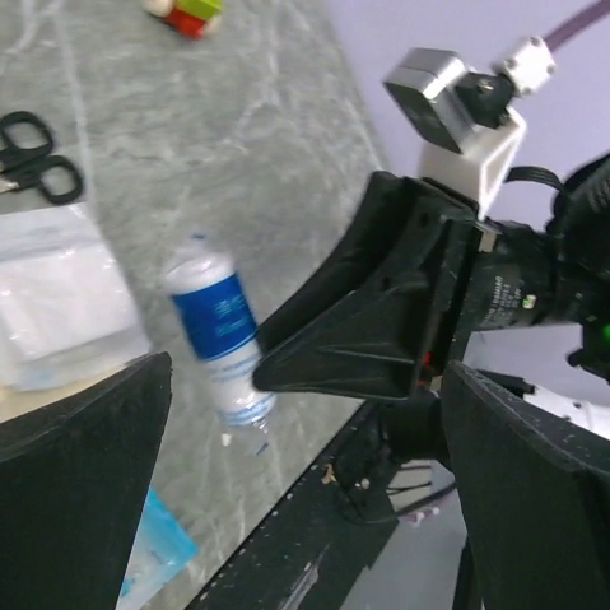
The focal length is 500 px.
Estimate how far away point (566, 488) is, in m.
0.072
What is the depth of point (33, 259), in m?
0.295
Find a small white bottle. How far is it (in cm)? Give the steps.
Position in the image: (203, 283)
Edge pixels: (192, 347), (254, 322)
Size in pixels = sqrt((254 - 192)^2 + (347 - 322)^2) = 67 px
Actual size ≈ 3.1 cm
Distance = focal length * actual size / size in pixels = 500 * 3.1 / 67 = 23.1 cm
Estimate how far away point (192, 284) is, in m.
0.216
